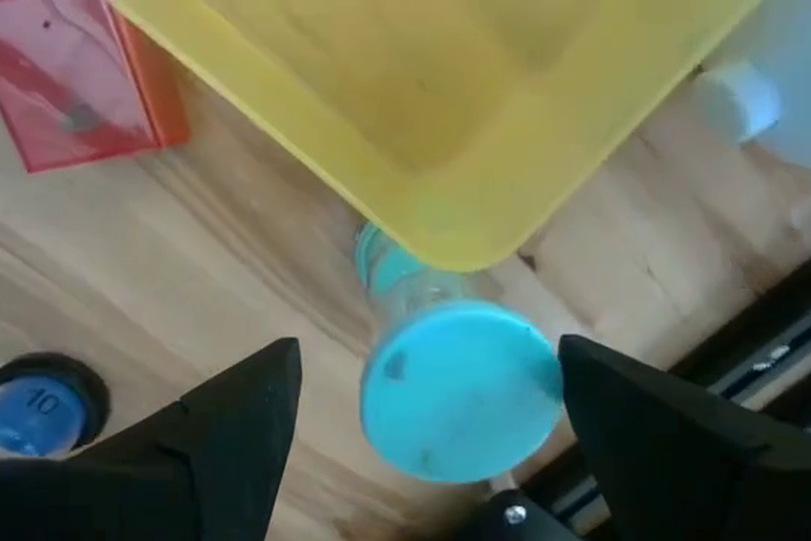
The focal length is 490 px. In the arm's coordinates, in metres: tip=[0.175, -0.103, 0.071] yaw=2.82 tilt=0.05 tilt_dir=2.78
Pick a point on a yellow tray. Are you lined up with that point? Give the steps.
Yellow tray: at (454, 105)
Going straight down, the gripper lands at: (438, 352)
Error right in the image: about 0.016 m
Error up in the image: about 0.050 m
Image right, in the arm's axes = (cos(yaw), sin(yaw)) = (cos(2.82), sin(2.82)) = (-0.949, 0.316)
Image up, in the arm's axes = (-sin(yaw), cos(yaw)) = (-0.316, -0.949)
Move = error right * image right + error up * image up = 0.016 * (-0.949, 0.316) + 0.050 * (-0.316, -0.949) = (-0.031, -0.042) m
Target = tip + move = (0.175, -0.103) + (-0.031, -0.042) = (0.144, -0.145) m
Distance to move = sqrt((-0.031)^2 + (-0.042)^2) = 0.052 m
Lined up (within 0.02 m)? 0.052 >= 0.02, so no
